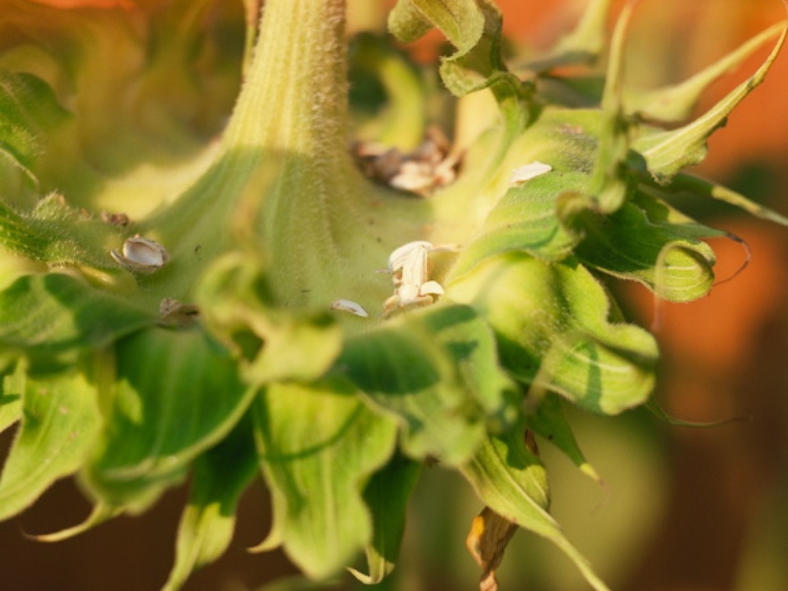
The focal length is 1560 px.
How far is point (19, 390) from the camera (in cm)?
29.4
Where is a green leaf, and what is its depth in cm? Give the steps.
Location: (561, 330)
Endpoints: (474, 270), (649, 393)
Size in pixels = √((649 − 474)² + (393 − 270)²) = 214 px
True size ≈ 4.0 cm
Depth = focal length × true size ÷ size in pixels = 1560 × 4.0 ÷ 214 = 29.2 cm
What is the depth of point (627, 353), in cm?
28.3
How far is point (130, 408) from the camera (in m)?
0.28
